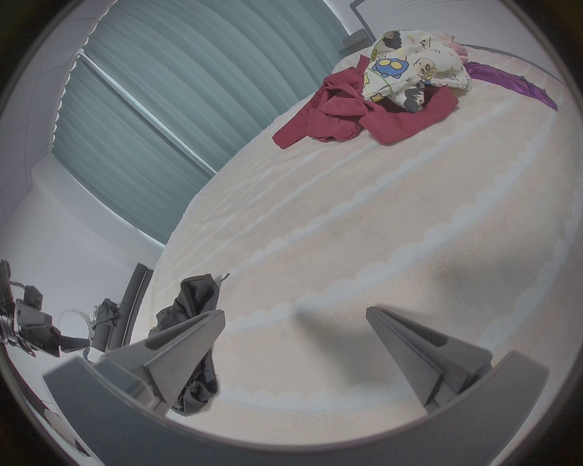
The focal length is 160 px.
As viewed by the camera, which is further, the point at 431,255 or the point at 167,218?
the point at 167,218

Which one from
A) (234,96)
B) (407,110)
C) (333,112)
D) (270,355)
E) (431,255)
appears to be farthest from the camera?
(234,96)

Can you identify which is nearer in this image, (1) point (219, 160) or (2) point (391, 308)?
(2) point (391, 308)

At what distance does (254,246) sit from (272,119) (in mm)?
1451

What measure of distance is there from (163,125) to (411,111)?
1.811m

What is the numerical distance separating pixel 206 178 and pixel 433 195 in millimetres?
1857

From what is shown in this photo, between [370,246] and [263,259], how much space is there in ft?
0.407

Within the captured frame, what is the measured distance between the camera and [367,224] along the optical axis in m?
0.131

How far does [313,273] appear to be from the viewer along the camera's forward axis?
139mm

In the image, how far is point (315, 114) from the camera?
0.264m

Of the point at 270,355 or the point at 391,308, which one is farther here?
the point at 270,355

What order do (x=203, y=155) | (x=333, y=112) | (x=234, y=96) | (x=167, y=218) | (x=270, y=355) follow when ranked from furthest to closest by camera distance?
(x=167, y=218), (x=203, y=155), (x=234, y=96), (x=333, y=112), (x=270, y=355)

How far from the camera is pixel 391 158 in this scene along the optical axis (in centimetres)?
15.1

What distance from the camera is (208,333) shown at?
0.227ft

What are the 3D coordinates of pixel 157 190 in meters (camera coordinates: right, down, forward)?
(-1.593, -0.510, 1.489)

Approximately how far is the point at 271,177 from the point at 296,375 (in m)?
0.330

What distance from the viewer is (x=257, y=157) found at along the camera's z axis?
1.767 feet

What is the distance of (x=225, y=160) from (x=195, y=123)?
0.459m

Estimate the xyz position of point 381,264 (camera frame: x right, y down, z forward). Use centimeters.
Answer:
(6.7, 2.3, 10.6)

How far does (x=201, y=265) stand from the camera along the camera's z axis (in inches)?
12.37

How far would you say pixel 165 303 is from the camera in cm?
35.3

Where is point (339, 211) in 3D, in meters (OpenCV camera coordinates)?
(0.051, -0.023, 0.159)

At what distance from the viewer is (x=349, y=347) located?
0.088 meters
